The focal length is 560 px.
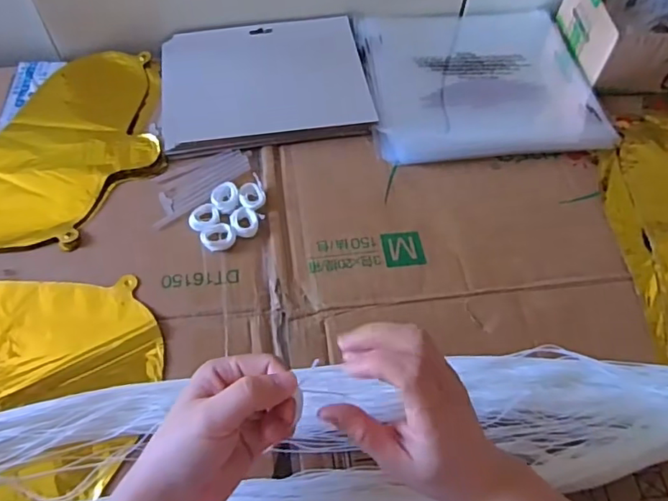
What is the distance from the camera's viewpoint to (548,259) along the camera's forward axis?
1.574 ft

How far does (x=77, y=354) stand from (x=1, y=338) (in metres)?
0.063

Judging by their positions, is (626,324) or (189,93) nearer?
(626,324)

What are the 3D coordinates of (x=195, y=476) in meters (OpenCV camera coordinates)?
(-0.074, 0.120, 0.295)

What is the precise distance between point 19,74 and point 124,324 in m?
0.342

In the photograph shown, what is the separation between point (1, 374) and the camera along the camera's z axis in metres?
0.408

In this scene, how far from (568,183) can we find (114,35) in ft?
1.680

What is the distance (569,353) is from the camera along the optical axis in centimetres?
43.0

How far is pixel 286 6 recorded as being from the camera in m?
0.668

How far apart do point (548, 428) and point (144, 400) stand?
28.7 cm

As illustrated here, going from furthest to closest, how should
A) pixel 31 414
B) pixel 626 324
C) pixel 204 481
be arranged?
1. pixel 626 324
2. pixel 31 414
3. pixel 204 481

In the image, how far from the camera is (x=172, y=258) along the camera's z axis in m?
0.469

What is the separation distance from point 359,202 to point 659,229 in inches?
10.03

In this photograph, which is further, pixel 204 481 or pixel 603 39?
pixel 603 39

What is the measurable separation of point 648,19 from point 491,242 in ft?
1.128

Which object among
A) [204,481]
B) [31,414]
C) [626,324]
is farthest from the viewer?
[626,324]

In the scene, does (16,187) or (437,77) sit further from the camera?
(437,77)

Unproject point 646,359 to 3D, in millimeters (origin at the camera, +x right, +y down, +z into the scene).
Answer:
(235, 82, 445)

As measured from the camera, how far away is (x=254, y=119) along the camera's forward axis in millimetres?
549

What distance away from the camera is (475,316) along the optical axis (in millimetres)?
455

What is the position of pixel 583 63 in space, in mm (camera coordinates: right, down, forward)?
(256, -194, 596)

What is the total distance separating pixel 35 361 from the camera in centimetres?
41.6

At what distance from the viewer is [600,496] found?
40.1cm
